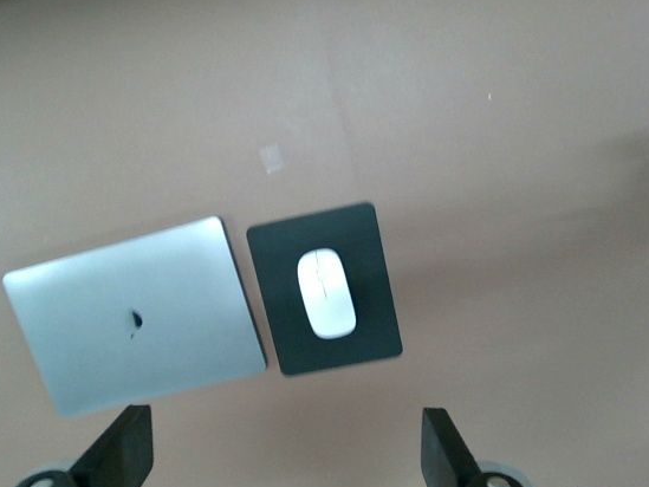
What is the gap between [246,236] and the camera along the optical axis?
0.57 m

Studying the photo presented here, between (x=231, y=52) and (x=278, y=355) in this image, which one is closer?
(x=231, y=52)

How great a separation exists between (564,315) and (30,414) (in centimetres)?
73.5

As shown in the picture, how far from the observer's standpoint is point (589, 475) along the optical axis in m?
0.62

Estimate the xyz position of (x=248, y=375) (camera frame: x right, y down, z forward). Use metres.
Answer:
(-0.100, 0.174, 0.601)

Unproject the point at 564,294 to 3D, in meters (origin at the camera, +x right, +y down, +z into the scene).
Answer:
(0.301, 0.065, 0.576)

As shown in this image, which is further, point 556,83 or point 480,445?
point 480,445

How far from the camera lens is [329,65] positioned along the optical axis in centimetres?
53.2

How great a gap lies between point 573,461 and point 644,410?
113mm

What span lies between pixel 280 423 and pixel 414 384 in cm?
18.8

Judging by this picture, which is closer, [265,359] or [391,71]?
[391,71]

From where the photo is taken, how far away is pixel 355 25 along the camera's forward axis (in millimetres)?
523

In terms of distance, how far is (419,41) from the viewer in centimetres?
52.4

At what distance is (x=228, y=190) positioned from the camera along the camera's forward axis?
56.3cm

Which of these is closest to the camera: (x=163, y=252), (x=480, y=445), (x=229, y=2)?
(x=229, y=2)

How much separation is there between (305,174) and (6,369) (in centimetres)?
49.3

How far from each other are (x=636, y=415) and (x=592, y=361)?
99 millimetres

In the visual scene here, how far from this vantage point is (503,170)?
54.9 cm

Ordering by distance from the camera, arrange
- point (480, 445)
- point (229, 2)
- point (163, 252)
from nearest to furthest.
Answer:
1. point (229, 2)
2. point (163, 252)
3. point (480, 445)

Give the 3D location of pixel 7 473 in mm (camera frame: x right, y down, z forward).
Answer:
(-460, 334, 650)

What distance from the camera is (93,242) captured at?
1.905ft

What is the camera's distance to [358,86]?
0.54 m

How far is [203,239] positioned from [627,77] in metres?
0.53
